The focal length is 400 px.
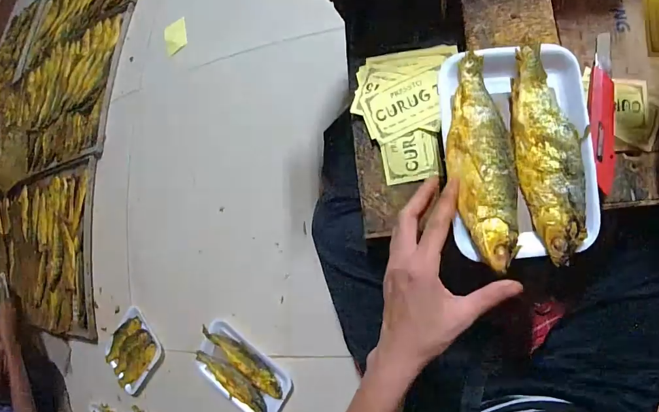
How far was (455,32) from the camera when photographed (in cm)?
39.7

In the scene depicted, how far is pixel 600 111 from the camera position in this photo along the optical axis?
325 millimetres

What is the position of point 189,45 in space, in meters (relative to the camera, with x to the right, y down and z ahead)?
(-0.348, -0.371, 0.855)

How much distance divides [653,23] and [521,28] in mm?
130

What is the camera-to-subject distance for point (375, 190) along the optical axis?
417 mm

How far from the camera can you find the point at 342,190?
491mm

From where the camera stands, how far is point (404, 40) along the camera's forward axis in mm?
416

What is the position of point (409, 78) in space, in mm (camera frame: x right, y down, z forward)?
(78, -136, 407)

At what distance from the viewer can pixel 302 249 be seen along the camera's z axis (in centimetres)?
68.1

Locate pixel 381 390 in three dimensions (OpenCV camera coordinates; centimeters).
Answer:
(3.6, 14.8, 30.0)

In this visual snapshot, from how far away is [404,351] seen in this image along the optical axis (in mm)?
298

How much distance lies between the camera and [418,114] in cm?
40.1

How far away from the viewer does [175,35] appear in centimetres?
83.5
